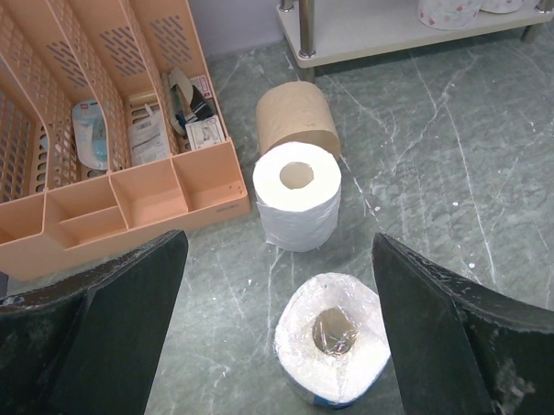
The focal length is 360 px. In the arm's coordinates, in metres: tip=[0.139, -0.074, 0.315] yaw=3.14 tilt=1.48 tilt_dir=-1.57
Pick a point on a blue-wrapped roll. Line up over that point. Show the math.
Blue-wrapped roll: pixel (332, 346)
Where the gripper would land: (305, 349)
Gap right in the picture ≈ 0.024 m
Gap up in the picture ≈ 0.002 m
Picture right, in the arm's axes = (cos(yaw), sin(yaw)) = (cos(3.14), sin(3.14)) = (-1.000, 0.002)
Picture up, in the arm's axes = (-sin(yaw), cos(yaw)) = (-0.002, -1.000)
Move = gap right * picture right + gap up * picture up = 0.024 * (-1.000, 0.002) + 0.002 * (-0.002, -1.000) = (-0.024, -0.002) m
New position = tip + move = (0.139, -0.074) + (-0.024, -0.002) = (0.115, -0.076) m
Length of the move = sqrt((-0.024)^2 + (-0.002)^2) = 0.024 m
Lined up before the move (within 0.02 m)? 0.024 >= 0.02, so no
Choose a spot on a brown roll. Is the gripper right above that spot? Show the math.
Brown roll: pixel (295, 116)
Where the gripper would land: (305, 349)
Gap right in the picture ≈ -0.010 m
Gap up in the picture ≈ 0.294 m
Picture right, in the arm's axes = (cos(yaw), sin(yaw)) = (cos(3.14), sin(3.14)) = (-1.000, 0.002)
Picture up, in the arm's axes = (-sin(yaw), cos(yaw)) = (-0.002, -1.000)
Move = gap right * picture right + gap up * picture up = -0.010 * (-1.000, 0.002) + 0.294 * (-0.002, -1.000) = (0.009, -0.294) m
New position = tip + move = (0.139, -0.074) + (0.009, -0.294) = (0.148, -0.368) m
Length of the move = sqrt(0.009^2 + (-0.294)^2) = 0.294 m
Lined up (within 0.02 m)? 0.294 >= 0.02, so no
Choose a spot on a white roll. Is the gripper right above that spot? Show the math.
White roll: pixel (295, 196)
Where the gripper would land: (305, 349)
Gap right in the picture ≈ -0.009 m
Gap up in the picture ≈ 0.167 m
Picture right, in the arm's axes = (cos(yaw), sin(yaw)) = (cos(3.14), sin(3.14)) = (-1.000, 0.002)
Picture up, in the arm's axes = (-sin(yaw), cos(yaw)) = (-0.002, -1.000)
Move = gap right * picture right + gap up * picture up = -0.009 * (-1.000, 0.002) + 0.167 * (-0.002, -1.000) = (0.009, -0.167) m
New position = tip + move = (0.139, -0.074) + (0.009, -0.167) = (0.148, -0.241) m
Length of the move = sqrt(0.009^2 + (-0.167)^2) = 0.167 m
Lined up (within 0.02 m)? 0.167 >= 0.02, so no
